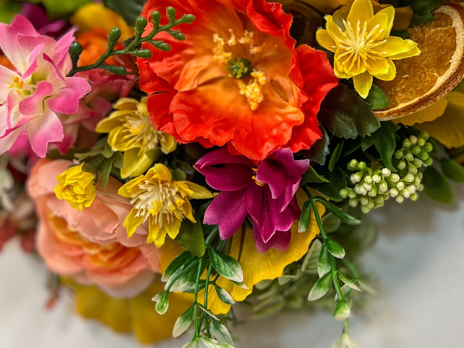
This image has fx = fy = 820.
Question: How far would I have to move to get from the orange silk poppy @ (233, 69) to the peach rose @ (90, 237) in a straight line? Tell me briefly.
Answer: Estimated: 0.094 m.

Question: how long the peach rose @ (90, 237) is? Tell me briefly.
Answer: Roughly 0.070 m.

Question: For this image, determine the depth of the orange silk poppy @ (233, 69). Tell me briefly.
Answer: The camera is 0.317 m from the orange silk poppy @ (233, 69).

